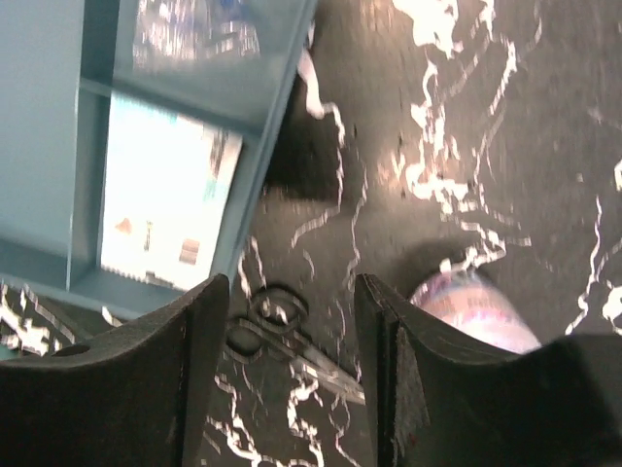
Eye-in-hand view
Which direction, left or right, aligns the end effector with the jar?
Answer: right
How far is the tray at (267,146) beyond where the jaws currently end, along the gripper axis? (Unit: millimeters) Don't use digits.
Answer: sixty-three millimetres
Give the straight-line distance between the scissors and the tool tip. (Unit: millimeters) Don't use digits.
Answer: one hundred ten millimetres
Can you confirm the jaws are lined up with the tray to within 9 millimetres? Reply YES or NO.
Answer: NO
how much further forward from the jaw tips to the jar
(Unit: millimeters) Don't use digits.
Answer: six millimetres
